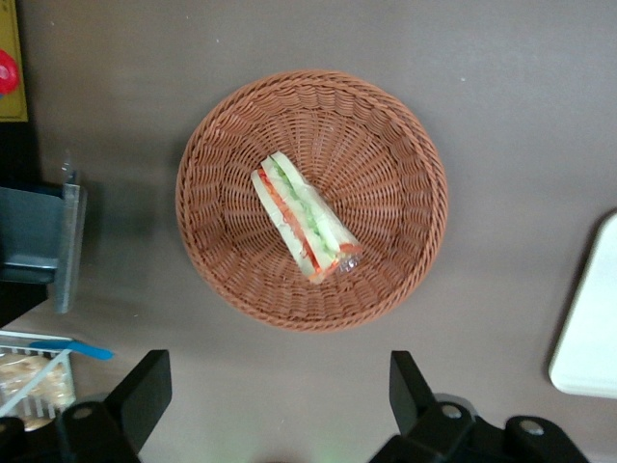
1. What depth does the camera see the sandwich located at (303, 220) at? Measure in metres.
0.367 metres
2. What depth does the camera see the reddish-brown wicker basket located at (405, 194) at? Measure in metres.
0.433 metres
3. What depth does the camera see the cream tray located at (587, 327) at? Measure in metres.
0.489 metres
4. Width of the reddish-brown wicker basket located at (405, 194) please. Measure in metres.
0.292 metres
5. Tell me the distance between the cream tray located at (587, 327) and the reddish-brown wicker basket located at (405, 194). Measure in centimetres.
31.0 centimetres
